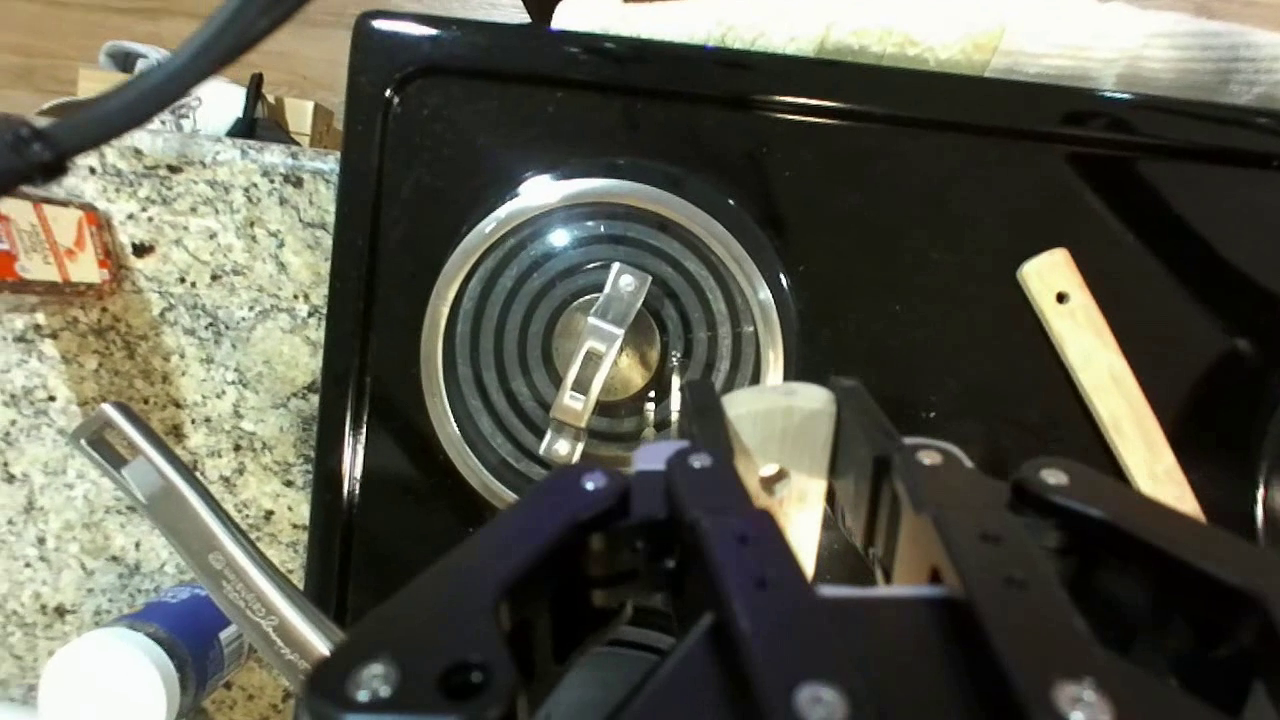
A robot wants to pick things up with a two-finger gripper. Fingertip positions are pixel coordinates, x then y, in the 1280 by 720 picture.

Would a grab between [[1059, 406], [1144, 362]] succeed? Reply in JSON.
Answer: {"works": true}

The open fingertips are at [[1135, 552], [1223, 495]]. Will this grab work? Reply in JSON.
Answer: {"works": false, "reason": "slips"}

